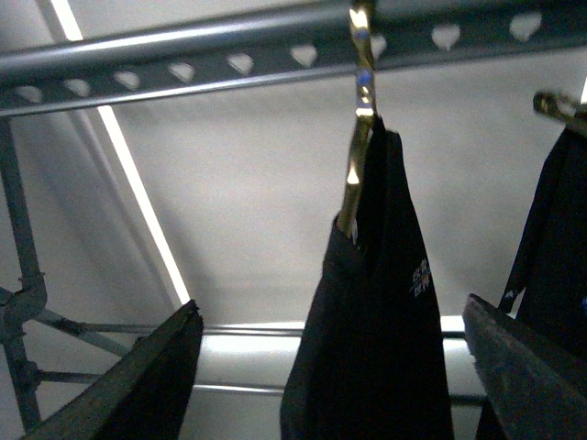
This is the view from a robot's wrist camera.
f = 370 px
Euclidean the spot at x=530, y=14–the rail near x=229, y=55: 23 cm
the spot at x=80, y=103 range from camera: 35 cm
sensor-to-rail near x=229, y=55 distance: 30 cm
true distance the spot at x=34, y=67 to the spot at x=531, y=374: 40 cm
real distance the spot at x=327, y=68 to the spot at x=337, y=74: 1 cm
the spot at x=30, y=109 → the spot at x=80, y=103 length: 6 cm
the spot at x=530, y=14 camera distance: 26 cm
